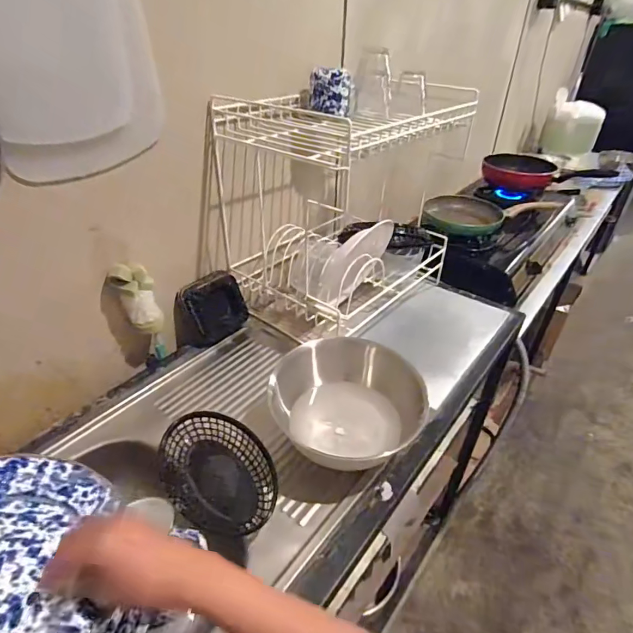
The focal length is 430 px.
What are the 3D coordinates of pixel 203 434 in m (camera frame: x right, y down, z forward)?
(-0.180, 0.187, 0.678)

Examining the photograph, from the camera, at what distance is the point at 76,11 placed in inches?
20.64

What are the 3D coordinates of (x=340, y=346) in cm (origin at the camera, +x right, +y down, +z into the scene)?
(3.7, 4.6, 66.3)

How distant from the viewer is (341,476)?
2.045 feet

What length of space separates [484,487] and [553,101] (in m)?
1.936

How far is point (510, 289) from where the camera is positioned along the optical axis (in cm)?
110.1

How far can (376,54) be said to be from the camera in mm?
780

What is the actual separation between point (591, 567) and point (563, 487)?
33.4cm

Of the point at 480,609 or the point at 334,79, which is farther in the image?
the point at 480,609

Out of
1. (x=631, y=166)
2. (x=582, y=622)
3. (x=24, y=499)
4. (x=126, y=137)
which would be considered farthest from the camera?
(x=631, y=166)

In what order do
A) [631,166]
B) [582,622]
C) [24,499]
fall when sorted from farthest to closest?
[631,166]
[582,622]
[24,499]

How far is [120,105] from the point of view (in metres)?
0.601

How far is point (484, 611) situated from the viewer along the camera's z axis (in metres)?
1.309

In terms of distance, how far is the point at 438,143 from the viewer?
5.065 feet

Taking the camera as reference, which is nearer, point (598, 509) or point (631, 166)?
point (598, 509)

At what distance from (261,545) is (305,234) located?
597 mm

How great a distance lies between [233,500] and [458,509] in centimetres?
117.3

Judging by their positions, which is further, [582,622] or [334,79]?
[582,622]

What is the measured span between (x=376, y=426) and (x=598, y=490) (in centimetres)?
144.0

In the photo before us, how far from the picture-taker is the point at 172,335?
86.0cm

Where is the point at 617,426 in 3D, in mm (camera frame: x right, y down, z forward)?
(1327, 487, 1882)

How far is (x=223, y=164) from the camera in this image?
0.790m

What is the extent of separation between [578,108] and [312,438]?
2.336 meters
